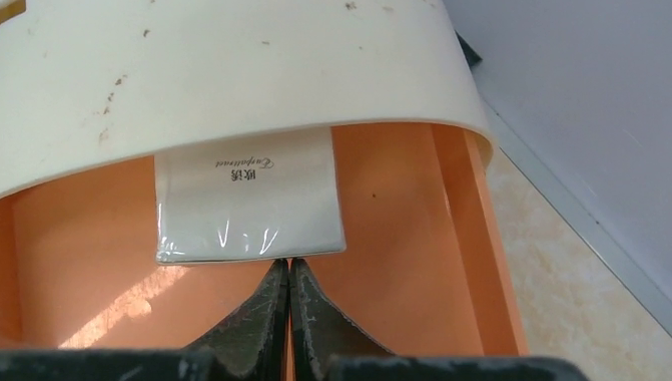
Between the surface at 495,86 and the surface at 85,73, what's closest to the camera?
The surface at 85,73
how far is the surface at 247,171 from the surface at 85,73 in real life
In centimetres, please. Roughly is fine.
5 cm
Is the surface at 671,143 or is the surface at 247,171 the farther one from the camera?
The surface at 671,143
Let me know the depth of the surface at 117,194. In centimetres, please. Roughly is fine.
17 cm
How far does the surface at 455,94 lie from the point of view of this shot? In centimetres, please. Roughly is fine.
14 cm
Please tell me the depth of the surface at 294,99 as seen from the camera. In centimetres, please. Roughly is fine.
11 cm
